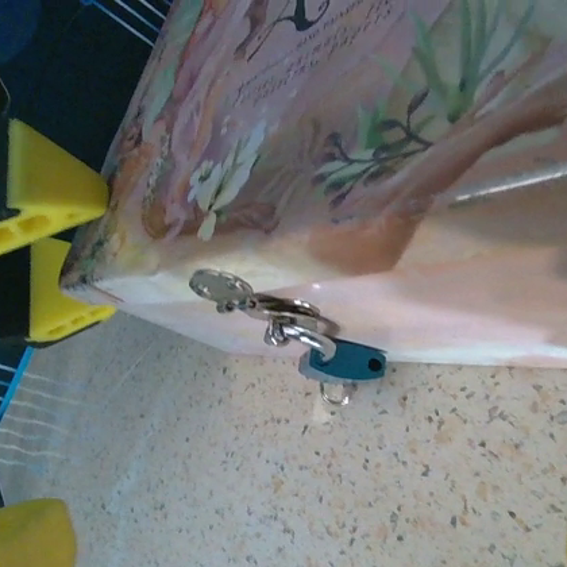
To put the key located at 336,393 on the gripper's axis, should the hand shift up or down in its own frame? down
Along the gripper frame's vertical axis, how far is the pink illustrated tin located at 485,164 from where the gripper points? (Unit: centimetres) 6.1cm up
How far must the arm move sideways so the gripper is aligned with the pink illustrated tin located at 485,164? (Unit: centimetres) 2.2cm to the right
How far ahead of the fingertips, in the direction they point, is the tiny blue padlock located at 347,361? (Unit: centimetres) 7.5cm
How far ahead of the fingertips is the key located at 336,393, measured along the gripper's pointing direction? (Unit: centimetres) 10.1cm
